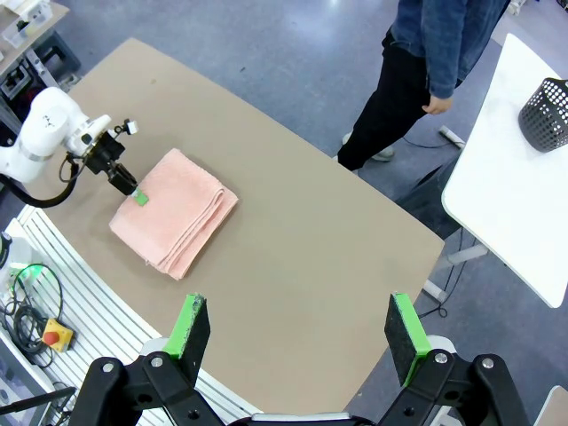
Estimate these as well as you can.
From where this photo was taken, how far away is the towel located at (177, 209)? Reply in plain English.
Approximately 68.9 centimeters.

What is the true 3D distance from the point at (90, 88) to the towel located at (177, 209)? Reply in plain English.
Roughly 57.1 centimeters.

What is the direct line distance between the point at (441, 225) and the point at (256, 274)? Reply in plain English.
Close to 109.2 centimeters.

What's the depth of the point at (256, 274) in this frame? Reply in plain English.
About 72.1 centimeters from the camera.

Depth reading at the point at (90, 88)? Reply in plain English.
It's about 83.6 centimeters away.

Order the point at (441, 225) and the point at (185, 290) by distance to the camera: which is closest? Reply in plain English.
It looks like the point at (185, 290) is nearer.

Is the point at (133, 157) or the point at (337, 54) the nearer one? Reply in plain English.
the point at (133, 157)

the depth at the point at (411, 280)? Reply in plain English.
Estimated at 74.5 centimeters.

